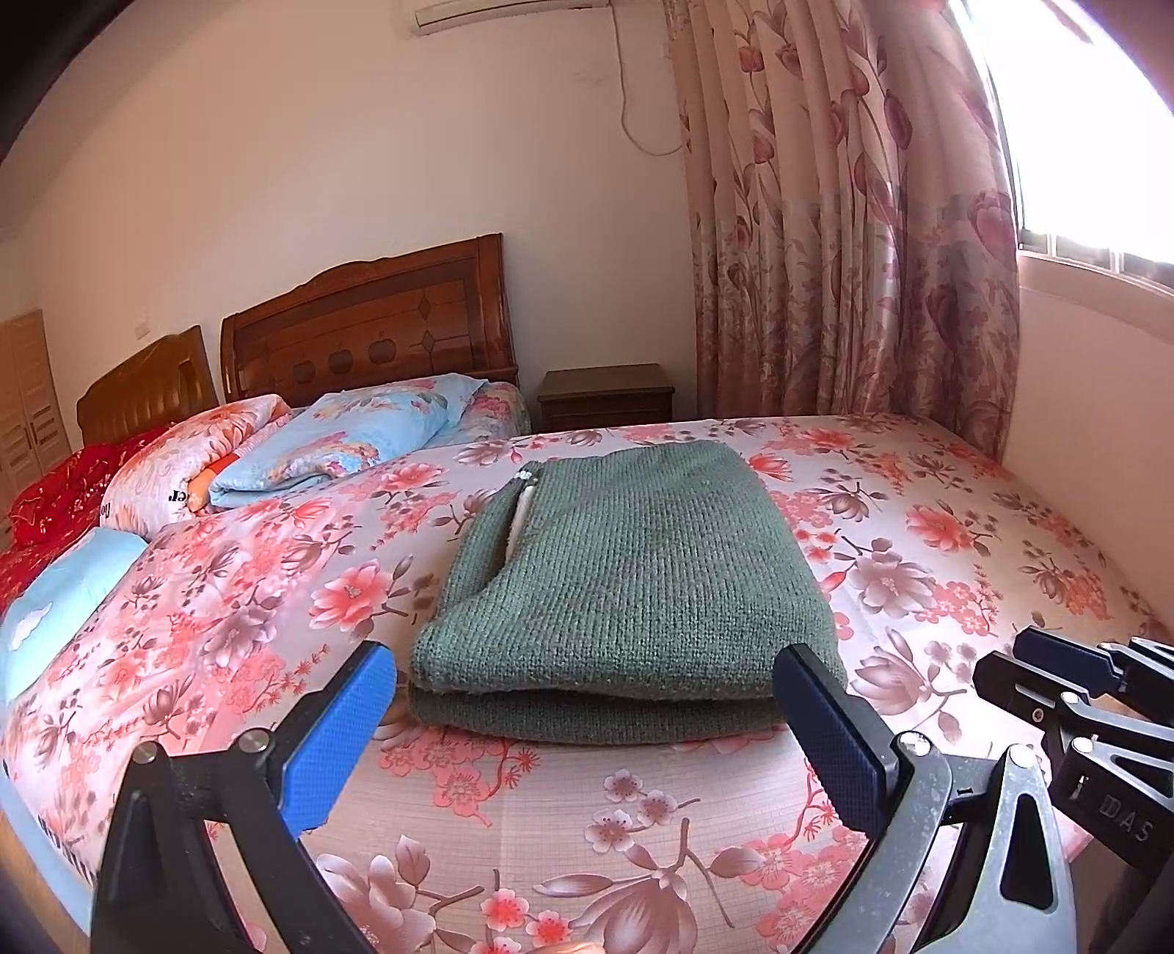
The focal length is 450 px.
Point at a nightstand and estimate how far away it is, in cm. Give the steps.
Location: (577, 398)
Endpoints: (538, 402), (672, 391)
Size in pixels = √((672 − 538)² + (402 − 391)²) = 134 px
Physical size ≈ 46.6 cm
Distance from the camera = focal length × physical size ÷ size in pixels = 450 × 46.6 ÷ 134 = 156.5 cm
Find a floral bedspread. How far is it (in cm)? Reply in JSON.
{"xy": [454, 839], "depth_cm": 16.4}
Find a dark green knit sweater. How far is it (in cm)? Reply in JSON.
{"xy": [646, 601], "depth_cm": 19.9}
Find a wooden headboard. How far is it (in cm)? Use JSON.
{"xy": [422, 312], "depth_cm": 158.0}
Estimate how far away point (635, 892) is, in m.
0.139
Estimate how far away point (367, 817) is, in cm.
17.0
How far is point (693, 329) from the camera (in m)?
1.694
